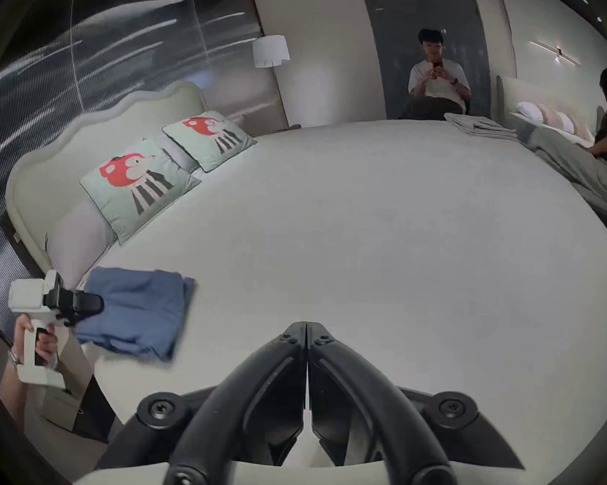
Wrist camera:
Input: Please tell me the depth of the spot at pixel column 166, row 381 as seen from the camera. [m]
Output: By my estimate, the spot at pixel column 166, row 381 is 0.193 metres from the camera.
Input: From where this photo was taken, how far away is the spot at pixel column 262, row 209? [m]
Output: The camera is separated from the spot at pixel column 262, row 209 by 0.463 metres.
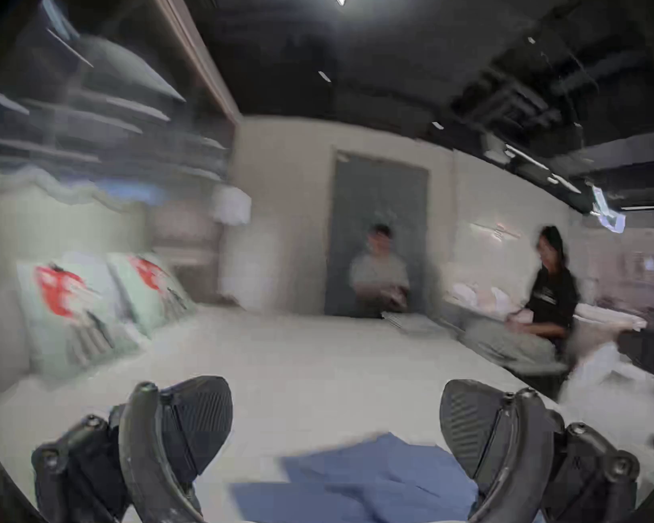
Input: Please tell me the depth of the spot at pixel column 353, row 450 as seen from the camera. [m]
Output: By my estimate, the spot at pixel column 353, row 450 is 0.346 metres from the camera.
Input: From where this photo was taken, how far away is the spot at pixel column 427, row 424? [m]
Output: The camera is separated from the spot at pixel column 427, row 424 by 0.417 metres.
